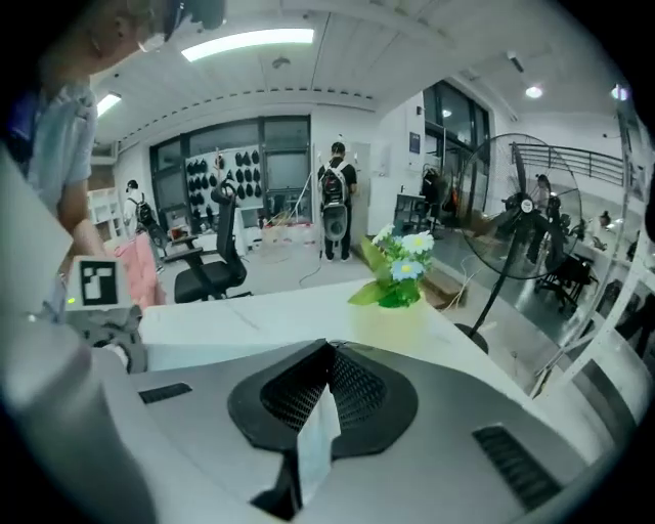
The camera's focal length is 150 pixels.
How far from the camera would you say the spot at pixel column 251, row 222 is? Give it in m.
2.94
How far from the camera would you say the spot at pixel column 262, row 195 is? Give it in m.
2.77
How far from the camera would you say the spot at pixel column 364, row 260 is? Give it in m.
2.26
How far from the camera would you say the spot at pixel column 245, row 224 is? Give it in m.
2.93
How far from the camera would you say the spot at pixel column 446, row 228 is? Give it in m.
3.53
How far from the camera would you say the spot at pixel column 457, row 293 is? Give it in m.
1.24
What is the true 3D distance from the spot at pixel column 262, row 195 to the spot at pixel column 446, row 228? Give it in m.
4.58
Camera distance of the spot at pixel column 363, row 158? Give it in m.
2.18
